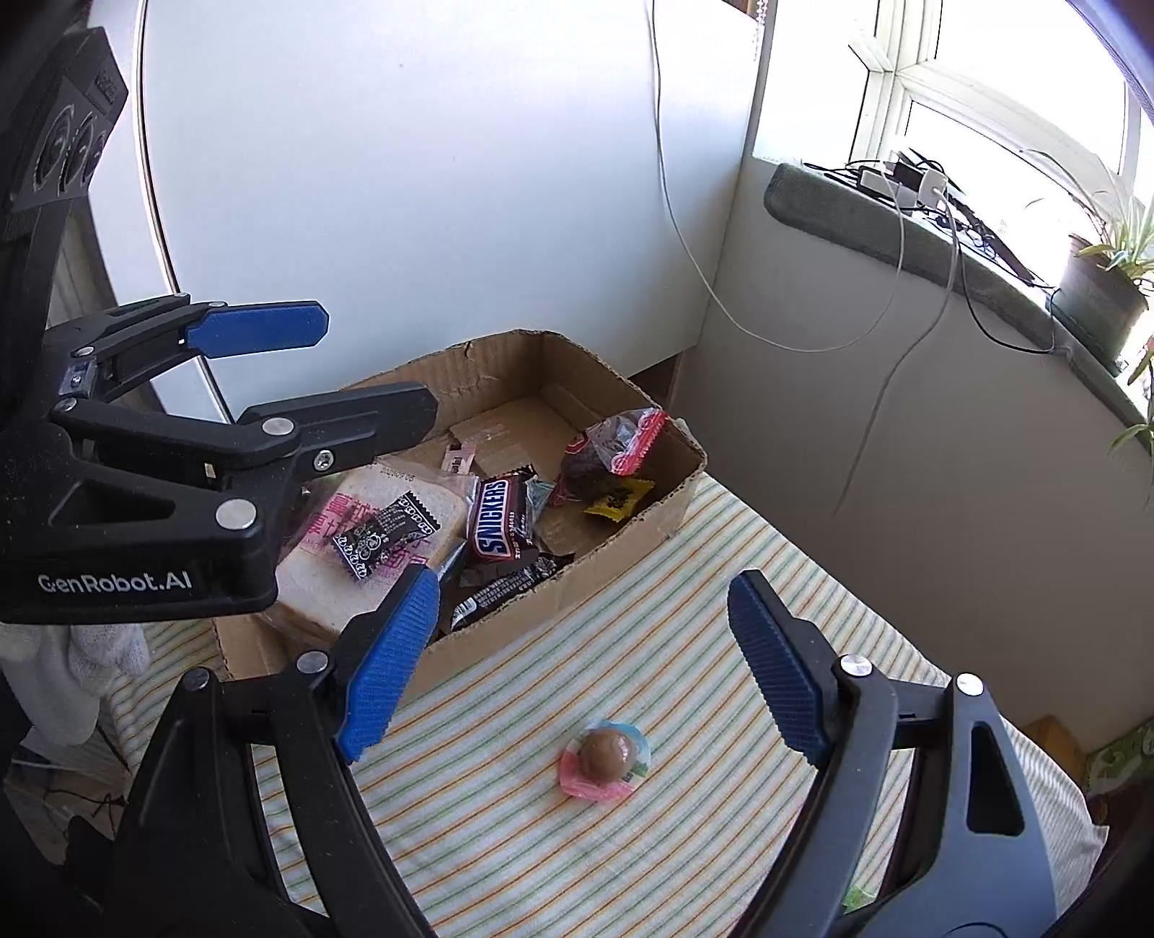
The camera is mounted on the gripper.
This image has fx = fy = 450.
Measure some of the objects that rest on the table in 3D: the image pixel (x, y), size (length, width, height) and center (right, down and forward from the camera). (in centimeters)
- round wrapped candy: [607, 760]; [4.1, 3.9, 1.5]; [1.3, 13.4, 17.1] cm

